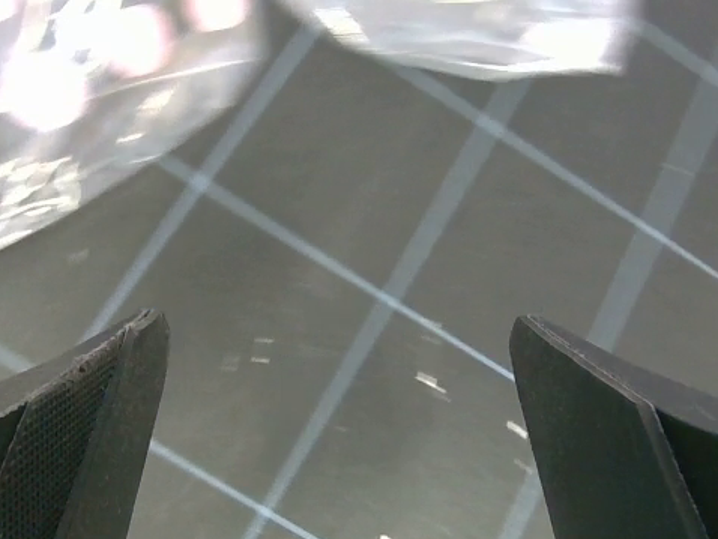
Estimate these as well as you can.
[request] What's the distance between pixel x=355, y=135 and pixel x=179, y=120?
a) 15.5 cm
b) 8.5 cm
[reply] b
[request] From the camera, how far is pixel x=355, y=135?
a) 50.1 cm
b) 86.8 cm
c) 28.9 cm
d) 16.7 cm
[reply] c
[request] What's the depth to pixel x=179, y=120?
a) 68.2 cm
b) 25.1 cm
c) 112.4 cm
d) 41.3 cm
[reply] b
